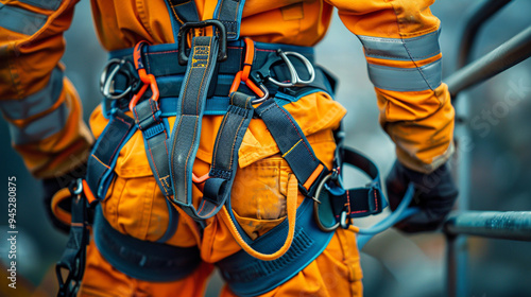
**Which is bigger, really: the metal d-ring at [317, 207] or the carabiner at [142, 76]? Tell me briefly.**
The carabiner is the larger one.

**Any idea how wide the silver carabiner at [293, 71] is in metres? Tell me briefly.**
I'd say 0.048 meters.

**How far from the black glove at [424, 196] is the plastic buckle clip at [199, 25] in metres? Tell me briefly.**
That's roughly 0.485 meters.

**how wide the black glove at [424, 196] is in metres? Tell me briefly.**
roughly 0.123 meters

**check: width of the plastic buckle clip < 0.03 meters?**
no

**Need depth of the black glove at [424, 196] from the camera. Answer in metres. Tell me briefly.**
1.038 meters from the camera.

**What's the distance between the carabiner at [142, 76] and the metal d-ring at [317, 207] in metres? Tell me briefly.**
About 0.323 meters apart.

